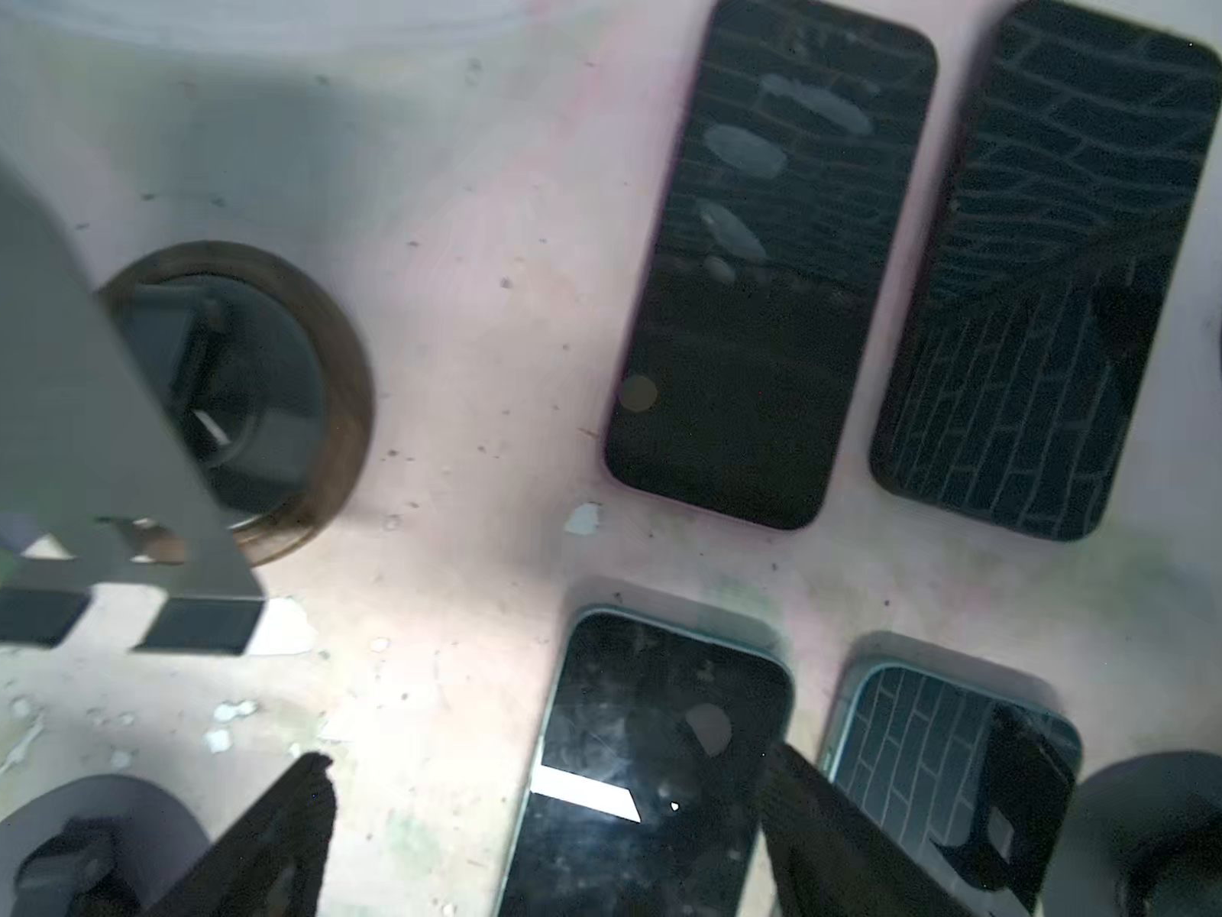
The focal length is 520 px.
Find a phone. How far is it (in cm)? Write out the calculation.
Position in the image: (813, 87)
Endpoints: (658, 229), (878, 286)
Apparent size = sqrt((878 - 658)**2 + (286 - 229)**2) = 227 px
Real size ~ 6.9 cm
Distance = focal length * real size / apparent size = 520 * 6.9 / 227 = 15.8 cm
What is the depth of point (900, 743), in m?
0.16
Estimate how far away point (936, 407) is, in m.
0.16
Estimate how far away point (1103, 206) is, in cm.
15.9
